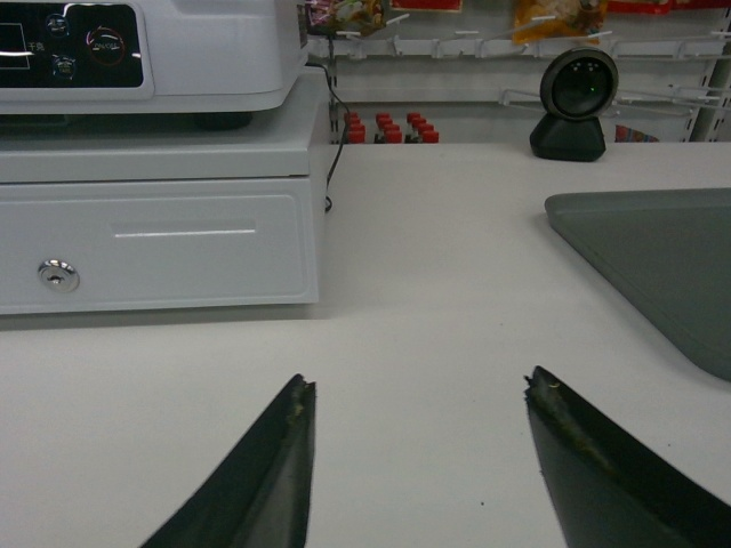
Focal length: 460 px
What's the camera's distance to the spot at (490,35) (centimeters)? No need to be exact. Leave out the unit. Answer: 103
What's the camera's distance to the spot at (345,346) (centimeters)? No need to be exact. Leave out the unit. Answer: 28
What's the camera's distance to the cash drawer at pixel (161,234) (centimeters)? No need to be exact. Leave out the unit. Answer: 26
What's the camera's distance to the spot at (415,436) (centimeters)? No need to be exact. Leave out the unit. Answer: 22
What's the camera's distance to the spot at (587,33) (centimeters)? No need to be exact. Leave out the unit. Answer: 100
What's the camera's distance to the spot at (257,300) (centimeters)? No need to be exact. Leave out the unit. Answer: 29
